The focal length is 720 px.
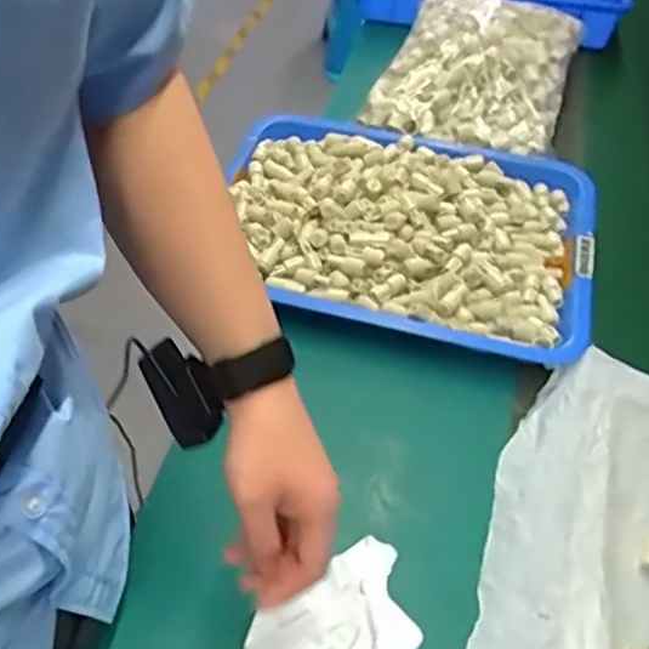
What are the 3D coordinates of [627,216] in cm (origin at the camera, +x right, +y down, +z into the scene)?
(48.0, -17.1, 121.0)

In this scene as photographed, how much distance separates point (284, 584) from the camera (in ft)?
1.439

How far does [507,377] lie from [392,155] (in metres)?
0.349

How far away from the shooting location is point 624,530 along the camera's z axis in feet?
2.113

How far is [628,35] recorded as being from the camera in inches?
60.54

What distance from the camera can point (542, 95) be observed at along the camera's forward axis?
101.0cm

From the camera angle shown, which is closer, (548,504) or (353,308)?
(548,504)

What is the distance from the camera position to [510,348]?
0.746 m

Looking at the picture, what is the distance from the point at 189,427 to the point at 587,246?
0.578 metres

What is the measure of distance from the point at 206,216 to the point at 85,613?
0.848 ft

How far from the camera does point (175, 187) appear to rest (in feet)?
1.400

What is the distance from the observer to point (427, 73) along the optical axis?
1041mm

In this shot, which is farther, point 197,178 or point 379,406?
point 379,406

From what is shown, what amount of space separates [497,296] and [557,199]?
0.209 metres

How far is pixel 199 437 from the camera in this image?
1.475ft

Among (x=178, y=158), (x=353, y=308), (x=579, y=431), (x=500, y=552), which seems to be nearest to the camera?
(x=178, y=158)

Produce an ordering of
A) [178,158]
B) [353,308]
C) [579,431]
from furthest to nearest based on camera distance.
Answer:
[353,308]
[579,431]
[178,158]

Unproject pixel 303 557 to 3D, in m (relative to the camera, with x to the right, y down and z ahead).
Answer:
(-0.013, 0.142, 0.435)

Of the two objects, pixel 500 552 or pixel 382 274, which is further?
pixel 382 274

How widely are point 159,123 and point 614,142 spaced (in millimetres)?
1030

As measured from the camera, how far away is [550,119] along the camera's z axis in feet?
3.272

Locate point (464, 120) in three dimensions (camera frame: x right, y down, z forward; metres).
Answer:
(0.184, -0.271, 0.999)

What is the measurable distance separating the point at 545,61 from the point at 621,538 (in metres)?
0.679
